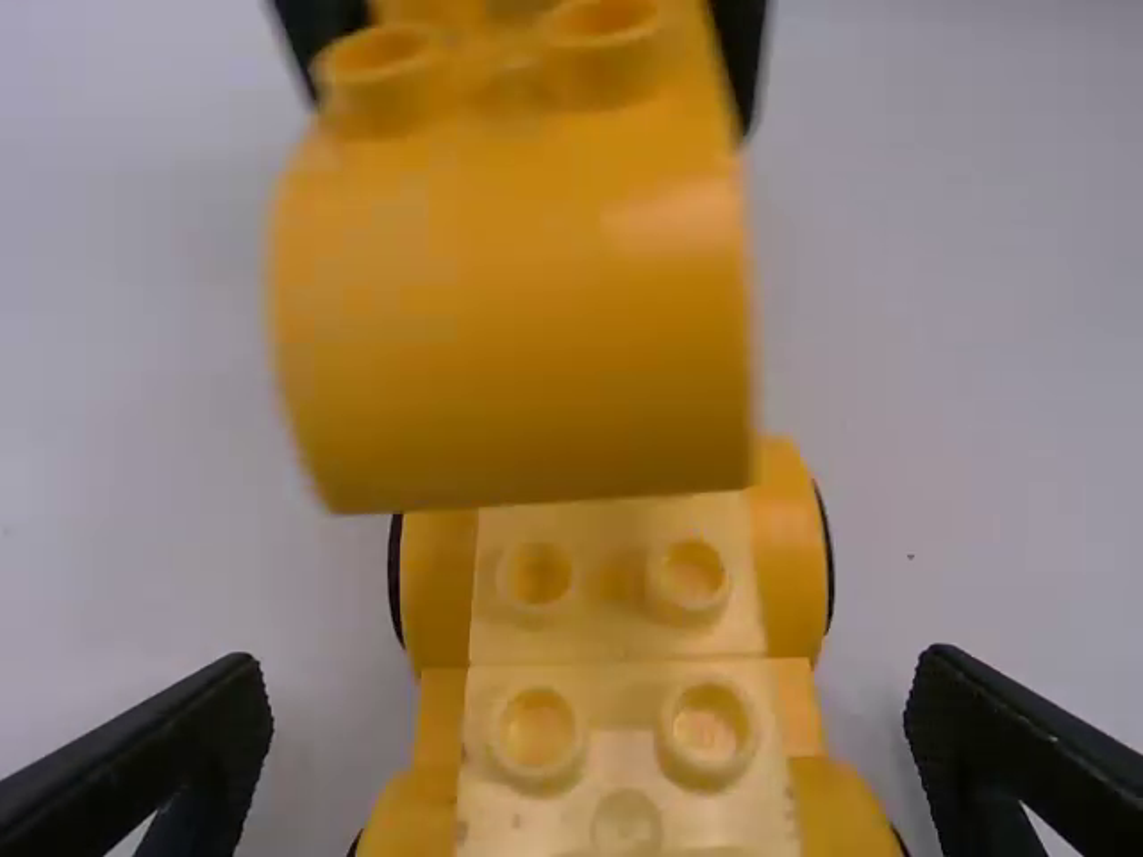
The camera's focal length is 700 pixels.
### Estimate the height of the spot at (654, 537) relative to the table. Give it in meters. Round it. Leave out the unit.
0.05

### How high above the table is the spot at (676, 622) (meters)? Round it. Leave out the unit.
0.04

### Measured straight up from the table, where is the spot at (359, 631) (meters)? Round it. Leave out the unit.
0.00

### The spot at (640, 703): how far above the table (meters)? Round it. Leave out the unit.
0.04

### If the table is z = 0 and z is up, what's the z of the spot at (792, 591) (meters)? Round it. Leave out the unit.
0.03

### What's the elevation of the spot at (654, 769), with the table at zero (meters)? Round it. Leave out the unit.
0.04

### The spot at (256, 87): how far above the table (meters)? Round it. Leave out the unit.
0.00

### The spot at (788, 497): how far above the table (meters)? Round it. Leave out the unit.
0.04

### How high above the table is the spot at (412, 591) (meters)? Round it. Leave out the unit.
0.03

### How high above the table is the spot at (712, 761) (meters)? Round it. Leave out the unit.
0.04

